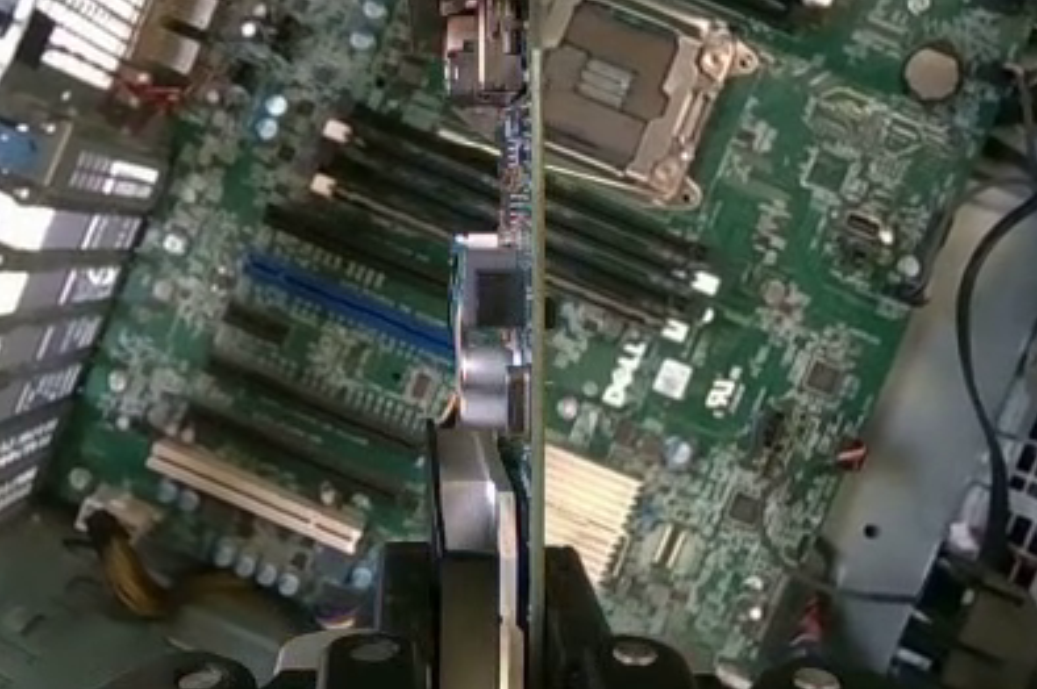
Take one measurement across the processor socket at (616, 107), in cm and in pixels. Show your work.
Real size ≈ 6.9 cm
Edges: (590, 168), (662, 1)
Size in pixels = sqrt((662 - 590)^2 + (168 - 1)^2) = 182 px
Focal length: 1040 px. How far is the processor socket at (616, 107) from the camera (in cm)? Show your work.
Distance = focal length * real size / size in pixels = 1040 * 6.9 / 182 = 39.4 cm
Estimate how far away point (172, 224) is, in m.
0.404
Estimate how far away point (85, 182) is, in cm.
32.5
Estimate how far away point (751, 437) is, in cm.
39.7
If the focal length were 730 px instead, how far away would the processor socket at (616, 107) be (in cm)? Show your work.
Distance = focal length * real size / size in pixels = 730 * 6.9 / 182 = 27.7 cm
